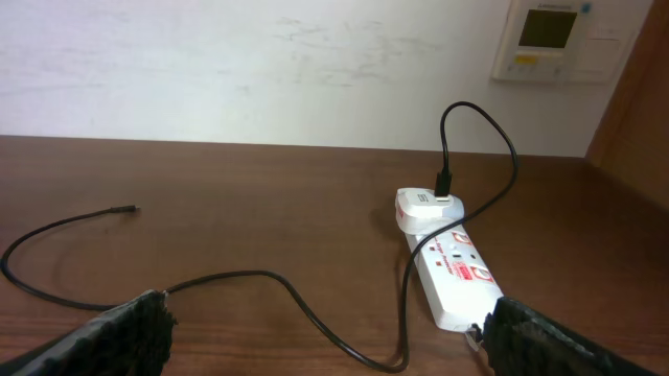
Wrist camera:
The spot at pixel (503, 285) sits 34.6 cm from the camera.
The depth of the spot at pixel (645, 273) is 37.8 cm.
The spot at pixel (503, 285) lies at a distance from the spot at pixel (246, 280) of about 26.0 cm.
Ranking the spot at pixel (362, 34) and the spot at pixel (602, 133) by depth, the farther comes out as the spot at pixel (602, 133).
The range from the camera to the spot at pixel (226, 274) is 33.1 cm.
The spot at pixel (354, 165) has a depth from the camera of 56.4 cm.
The spot at pixel (246, 280) has a depth from the camera of 32.8 cm.
The spot at pixel (362, 34) lies at a distance from the spot at pixel (226, 274) of about 41.1 cm.
